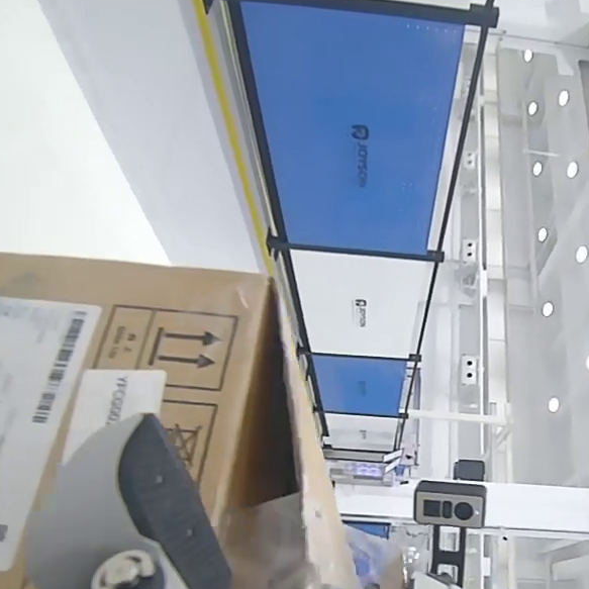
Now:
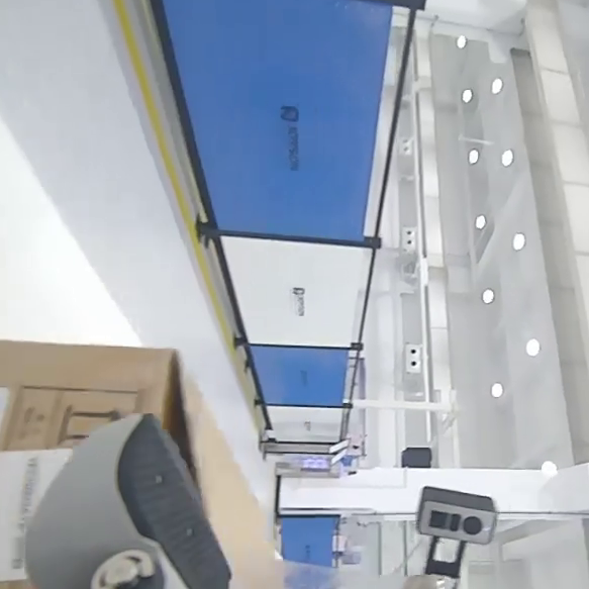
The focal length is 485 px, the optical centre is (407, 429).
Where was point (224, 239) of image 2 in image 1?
[293, 252]
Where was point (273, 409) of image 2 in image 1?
[330, 416]
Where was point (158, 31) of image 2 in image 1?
[239, 55]
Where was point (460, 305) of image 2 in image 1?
[518, 318]
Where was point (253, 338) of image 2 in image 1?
[315, 348]
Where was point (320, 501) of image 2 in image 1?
[371, 509]
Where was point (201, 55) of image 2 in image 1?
[278, 77]
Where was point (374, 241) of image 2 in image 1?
[437, 255]
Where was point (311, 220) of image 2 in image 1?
[376, 234]
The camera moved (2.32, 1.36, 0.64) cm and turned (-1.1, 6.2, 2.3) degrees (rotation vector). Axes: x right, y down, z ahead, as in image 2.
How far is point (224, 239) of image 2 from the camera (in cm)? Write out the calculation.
Match in image 1: (293, 252)
Lens distortion: small
Without the rotation = (293, 252) rotated by (1.1, -6.2, -2.3) degrees = (227, 241)
Parallax in x = 227 - 224 = 3 px, too small to triangulate
Depth ≈ 310.5 cm
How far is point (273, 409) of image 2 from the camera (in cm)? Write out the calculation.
Match in image 1: (330, 416)
Lens distortion: small
Without the rotation = (330, 416) rotated by (1.1, -6.2, -2.3) degrees = (274, 411)
Parallax in y = 411 - 409 = 2 px, too small to triangulate
Depth ≈ 558.9 cm
